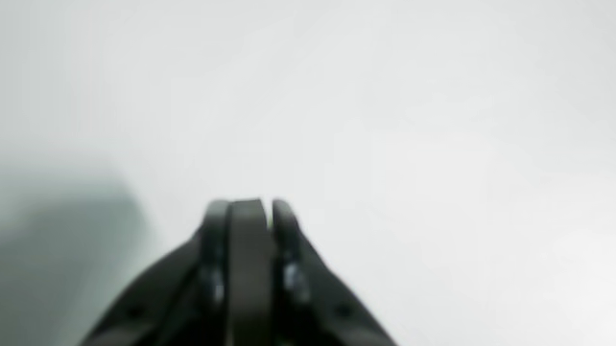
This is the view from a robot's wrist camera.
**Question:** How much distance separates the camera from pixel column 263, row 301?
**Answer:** As far as I can tell, pixel column 263, row 301 is 9.0 cm from the camera.

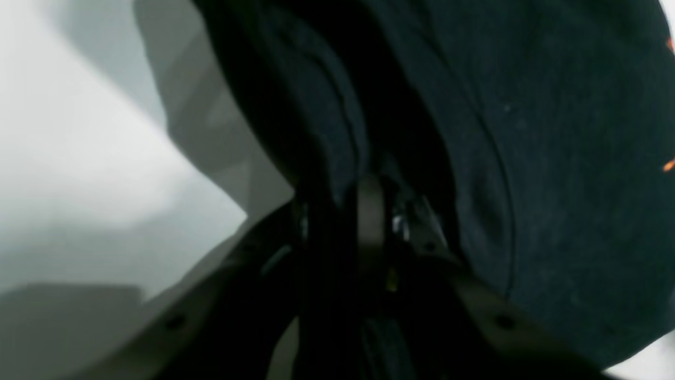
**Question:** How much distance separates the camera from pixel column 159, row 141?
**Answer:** As far as I can tell, pixel column 159, row 141 is 10.6 cm from the camera.

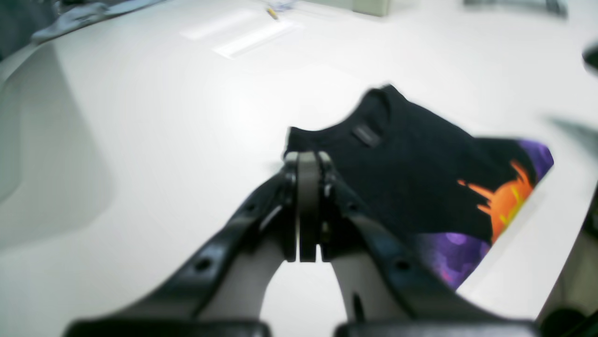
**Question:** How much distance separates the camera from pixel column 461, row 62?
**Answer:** As far as I can tell, pixel column 461, row 62 is 42.9 cm from the camera.

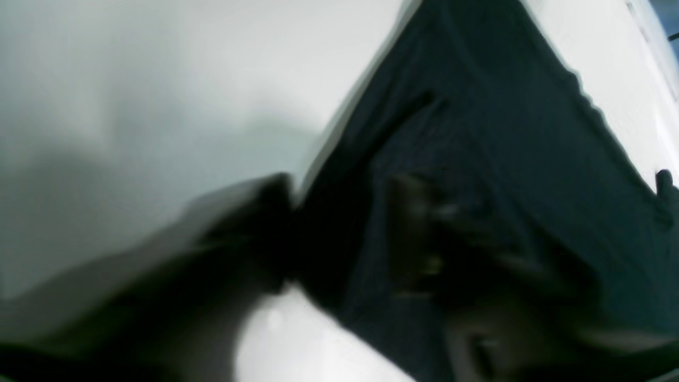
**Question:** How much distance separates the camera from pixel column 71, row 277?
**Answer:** As far as I can tell, pixel column 71, row 277 is 8.5 cm from the camera.

